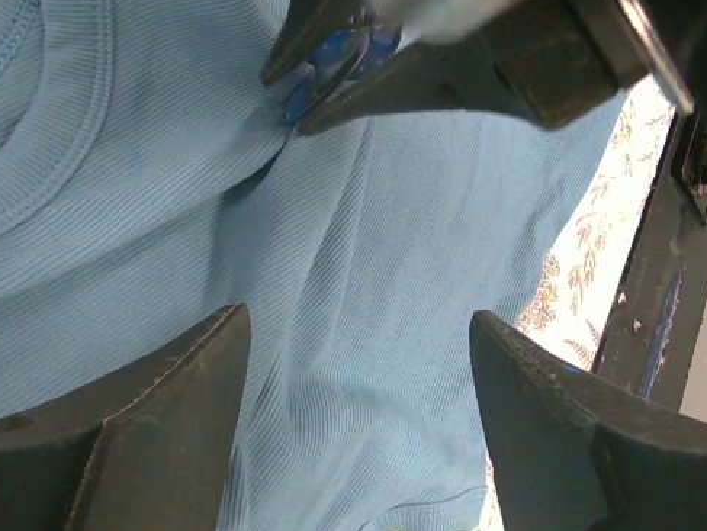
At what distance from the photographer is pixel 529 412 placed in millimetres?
97

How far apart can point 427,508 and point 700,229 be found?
1.189ft

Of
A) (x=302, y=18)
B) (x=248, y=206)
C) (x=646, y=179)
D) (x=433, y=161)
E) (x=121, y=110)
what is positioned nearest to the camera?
(x=302, y=18)

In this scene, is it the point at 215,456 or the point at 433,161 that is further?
the point at 433,161

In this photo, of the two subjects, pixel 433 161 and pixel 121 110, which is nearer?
pixel 121 110

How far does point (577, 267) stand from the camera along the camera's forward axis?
346 millimetres

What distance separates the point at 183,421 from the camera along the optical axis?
0.325 feet

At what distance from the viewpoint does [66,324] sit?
16.9 centimetres

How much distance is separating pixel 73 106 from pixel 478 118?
192mm

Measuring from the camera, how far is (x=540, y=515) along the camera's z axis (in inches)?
3.57

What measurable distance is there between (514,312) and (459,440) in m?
0.074

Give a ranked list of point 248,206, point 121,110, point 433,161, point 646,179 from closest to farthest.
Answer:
point 121,110
point 248,206
point 433,161
point 646,179

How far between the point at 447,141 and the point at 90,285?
0.569 feet

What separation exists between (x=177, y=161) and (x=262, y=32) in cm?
5.6

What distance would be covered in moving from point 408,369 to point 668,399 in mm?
277

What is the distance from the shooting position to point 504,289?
0.984 ft

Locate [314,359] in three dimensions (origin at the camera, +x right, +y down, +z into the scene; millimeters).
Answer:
(-15, 36, 220)

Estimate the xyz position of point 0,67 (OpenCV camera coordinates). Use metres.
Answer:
(-0.100, -0.056, 0.160)

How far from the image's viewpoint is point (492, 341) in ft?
0.402

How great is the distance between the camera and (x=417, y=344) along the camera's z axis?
0.258 m

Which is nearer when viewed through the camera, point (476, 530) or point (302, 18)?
point (302, 18)

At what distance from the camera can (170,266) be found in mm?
188

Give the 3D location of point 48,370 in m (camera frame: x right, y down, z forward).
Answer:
(-0.088, 0.030, 0.166)
